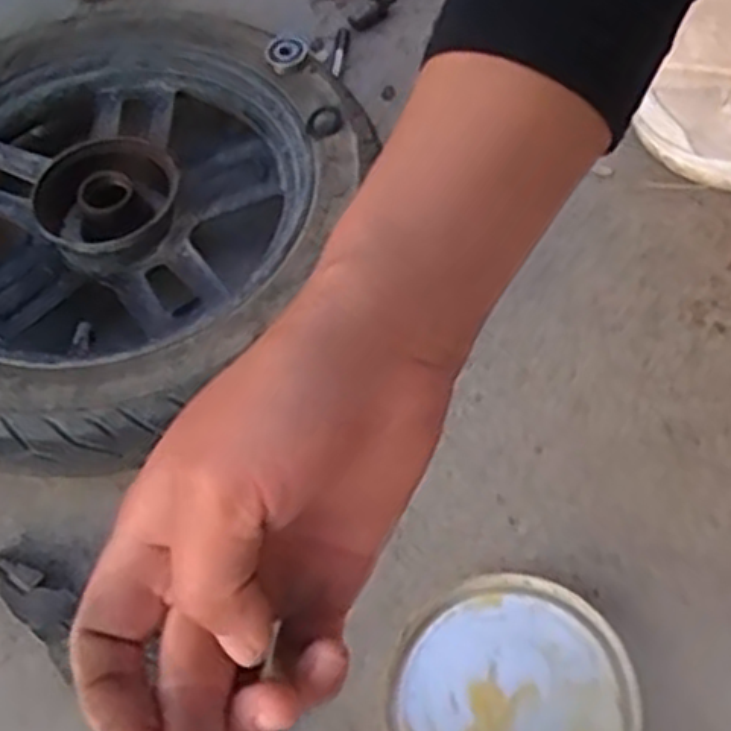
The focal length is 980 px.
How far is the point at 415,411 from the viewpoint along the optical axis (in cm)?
29.2

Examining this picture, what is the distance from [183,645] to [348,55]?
0.59 meters

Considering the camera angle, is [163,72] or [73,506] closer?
[73,506]

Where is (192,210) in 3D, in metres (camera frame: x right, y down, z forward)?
(-0.115, -0.104, 0.645)

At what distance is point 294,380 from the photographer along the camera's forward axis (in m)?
0.27

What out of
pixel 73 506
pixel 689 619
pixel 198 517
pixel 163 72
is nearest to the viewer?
pixel 198 517

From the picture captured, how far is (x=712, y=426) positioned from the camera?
1.926 feet

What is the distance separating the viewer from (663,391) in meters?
0.60

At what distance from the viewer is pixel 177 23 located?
699 mm

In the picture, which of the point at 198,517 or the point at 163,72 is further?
the point at 163,72

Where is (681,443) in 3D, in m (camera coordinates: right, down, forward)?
(0.188, 0.044, 0.583)

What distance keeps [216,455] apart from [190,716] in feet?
0.24

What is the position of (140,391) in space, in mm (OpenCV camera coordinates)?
(-121, 12, 541)

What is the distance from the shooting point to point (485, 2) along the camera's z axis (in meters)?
0.35

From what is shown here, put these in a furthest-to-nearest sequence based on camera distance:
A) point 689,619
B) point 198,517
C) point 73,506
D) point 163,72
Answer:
point 163,72 → point 73,506 → point 689,619 → point 198,517

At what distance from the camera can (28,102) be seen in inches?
27.00

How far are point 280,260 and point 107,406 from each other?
0.13m

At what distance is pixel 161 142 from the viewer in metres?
0.68

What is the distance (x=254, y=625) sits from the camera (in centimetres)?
27.8

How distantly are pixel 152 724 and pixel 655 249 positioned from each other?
1.620ft

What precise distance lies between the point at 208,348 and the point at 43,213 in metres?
0.18

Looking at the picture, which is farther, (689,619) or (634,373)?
(634,373)

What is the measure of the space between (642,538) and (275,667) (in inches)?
12.28
